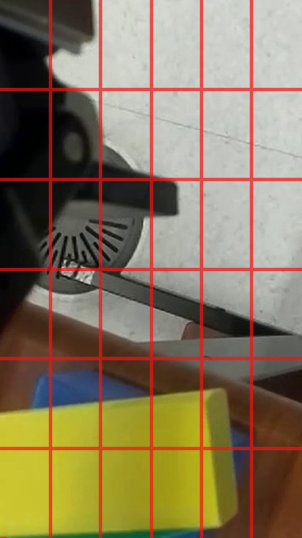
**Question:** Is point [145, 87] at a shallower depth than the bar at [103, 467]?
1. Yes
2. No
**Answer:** 2. No

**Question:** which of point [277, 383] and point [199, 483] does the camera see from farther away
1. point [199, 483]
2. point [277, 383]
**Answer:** 2. point [277, 383]

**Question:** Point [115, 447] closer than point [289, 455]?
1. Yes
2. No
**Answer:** 1. Yes

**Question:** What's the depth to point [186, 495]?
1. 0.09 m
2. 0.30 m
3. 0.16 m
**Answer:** 3. 0.16 m

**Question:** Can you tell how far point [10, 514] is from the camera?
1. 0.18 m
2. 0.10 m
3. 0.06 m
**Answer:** 1. 0.18 m

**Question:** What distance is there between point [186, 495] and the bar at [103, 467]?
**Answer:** 0.02 m

